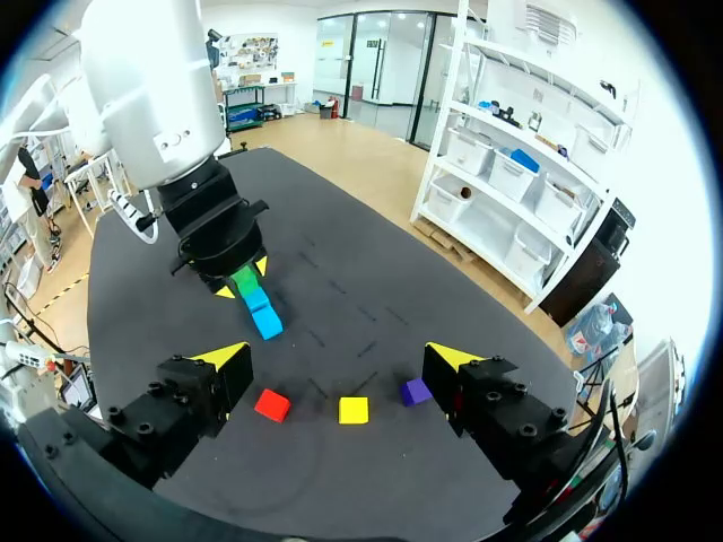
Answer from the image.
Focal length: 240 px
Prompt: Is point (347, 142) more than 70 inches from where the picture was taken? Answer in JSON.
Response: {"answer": true}

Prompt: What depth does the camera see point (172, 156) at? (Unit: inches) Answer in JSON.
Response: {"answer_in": 4.9}

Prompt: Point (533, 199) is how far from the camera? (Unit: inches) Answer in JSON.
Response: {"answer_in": 45.4}

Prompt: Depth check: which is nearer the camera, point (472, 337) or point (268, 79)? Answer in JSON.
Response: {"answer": "point (472, 337)"}

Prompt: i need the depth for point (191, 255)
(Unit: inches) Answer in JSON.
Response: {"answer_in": 6.6}

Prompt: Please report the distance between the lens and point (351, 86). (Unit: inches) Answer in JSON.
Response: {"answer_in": 120.3}

